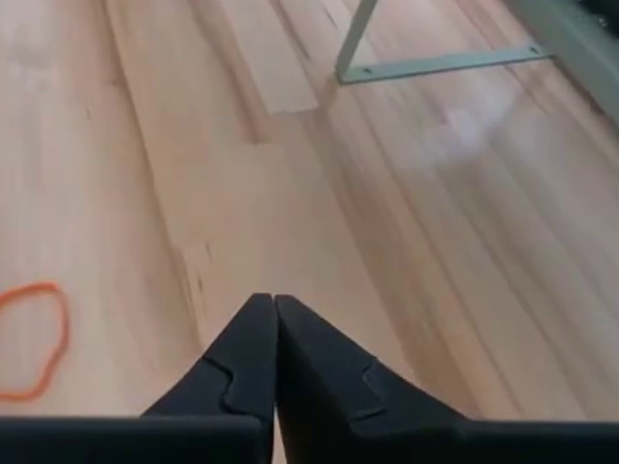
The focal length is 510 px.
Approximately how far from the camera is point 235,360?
2.87 inches

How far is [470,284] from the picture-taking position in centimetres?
33.8

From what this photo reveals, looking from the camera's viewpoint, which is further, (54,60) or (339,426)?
(54,60)

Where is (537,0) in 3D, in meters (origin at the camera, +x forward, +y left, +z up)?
(0.237, -0.097, 0.100)

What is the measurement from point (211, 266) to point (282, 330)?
0.216 metres

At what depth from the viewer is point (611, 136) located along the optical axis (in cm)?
45.4

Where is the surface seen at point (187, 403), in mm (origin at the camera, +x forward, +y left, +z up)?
(60, 15, -21)

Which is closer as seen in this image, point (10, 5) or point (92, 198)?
point (92, 198)

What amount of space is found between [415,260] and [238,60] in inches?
7.93

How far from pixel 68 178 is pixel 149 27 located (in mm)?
157

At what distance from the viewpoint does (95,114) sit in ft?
1.084

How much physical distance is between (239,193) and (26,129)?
0.147 m

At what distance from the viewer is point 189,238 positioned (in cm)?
30.2

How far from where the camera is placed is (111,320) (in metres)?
0.263

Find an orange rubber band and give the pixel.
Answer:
[15, 341]

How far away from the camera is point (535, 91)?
46.3cm

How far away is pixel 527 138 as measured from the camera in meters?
0.428

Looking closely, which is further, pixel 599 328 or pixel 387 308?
pixel 599 328
